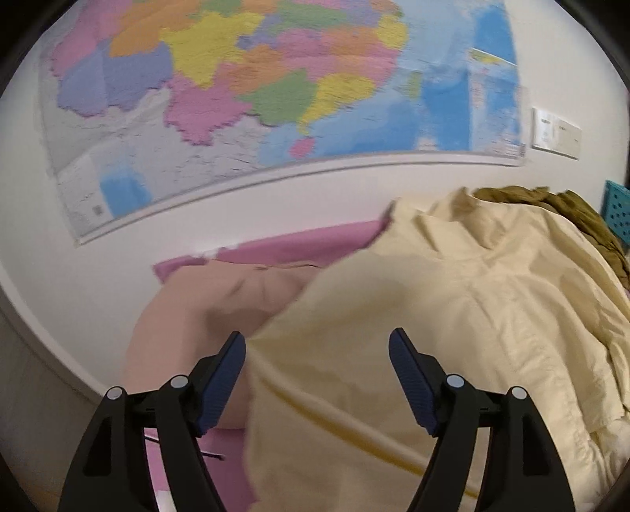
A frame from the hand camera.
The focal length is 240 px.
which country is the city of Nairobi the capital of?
Kenya
Need depth of the big coloured wall map at 256,91 from the camera. Use centimetres. Roughly is fine.
about 25 cm
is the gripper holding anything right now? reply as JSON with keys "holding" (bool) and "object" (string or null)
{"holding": false, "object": null}
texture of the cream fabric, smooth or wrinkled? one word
Wrinkled
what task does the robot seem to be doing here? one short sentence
It seems to be handling or sorting a pile of clothes or fabric.
Need to know the nearer one: the cream garment at 453,335 or the surface at 412,218.
the cream garment at 453,335
From where the camera is, is the surface at 515,328 the more distant one compared to the surface at 257,232? Answer yes or no.
no
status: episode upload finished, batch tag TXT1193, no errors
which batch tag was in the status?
TXT1193
Tell me which of the white wall at 118,284 and the surface at 423,315 is more distant from the lens.
the white wall at 118,284
